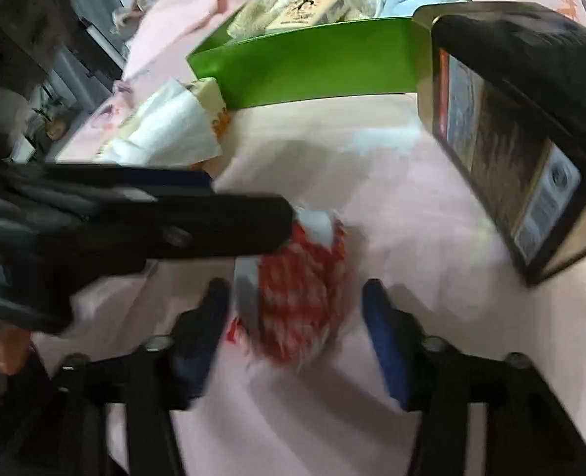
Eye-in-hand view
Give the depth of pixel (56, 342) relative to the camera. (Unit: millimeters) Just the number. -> 177
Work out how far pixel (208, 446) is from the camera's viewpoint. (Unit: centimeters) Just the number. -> 11.8
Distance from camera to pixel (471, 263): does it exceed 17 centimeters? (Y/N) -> N.
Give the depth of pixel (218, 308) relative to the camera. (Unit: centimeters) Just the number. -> 10.0
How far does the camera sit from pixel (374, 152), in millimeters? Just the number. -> 196
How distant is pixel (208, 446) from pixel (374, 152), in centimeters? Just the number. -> 20.3
